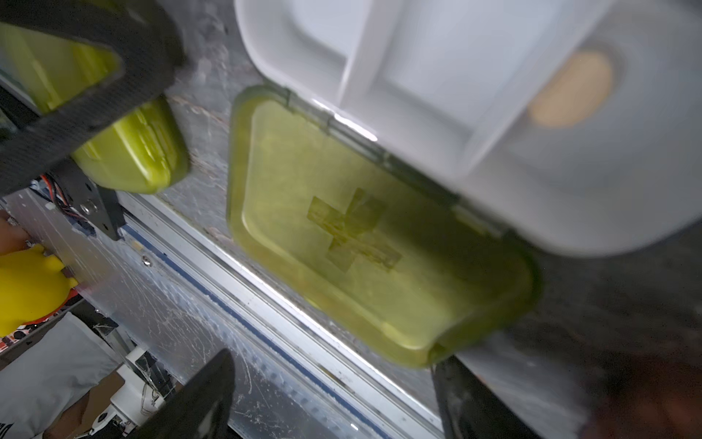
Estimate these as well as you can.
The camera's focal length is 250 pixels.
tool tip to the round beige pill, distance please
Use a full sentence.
From the end effector fingertips to the round beige pill it is 9.9 centimeters.
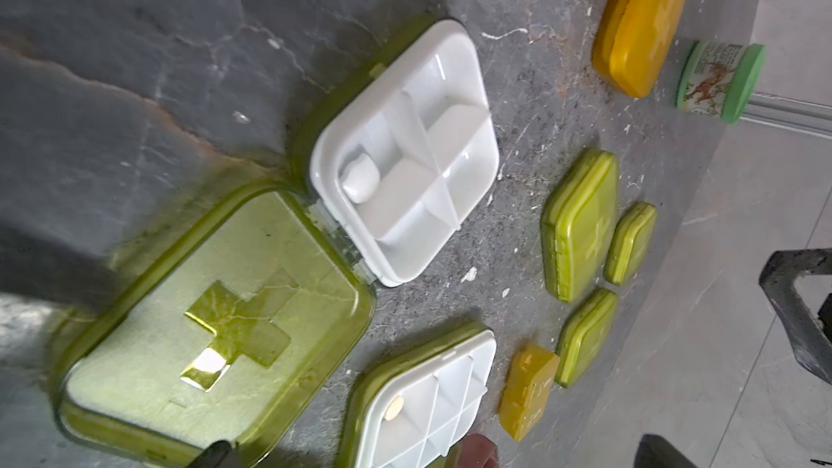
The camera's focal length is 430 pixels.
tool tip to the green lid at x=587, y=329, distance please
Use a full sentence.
From the end effector fingertips to the green lid at x=587, y=329 it is 31.9 centimeters.
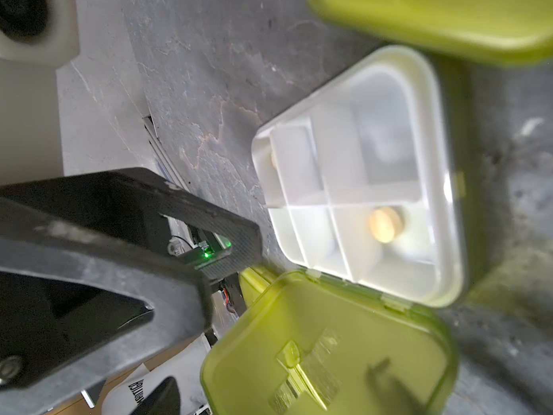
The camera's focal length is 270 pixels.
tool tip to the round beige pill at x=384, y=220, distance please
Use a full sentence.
From the end effector fingertips to the round beige pill at x=384, y=220 it is 6.4 centimeters.
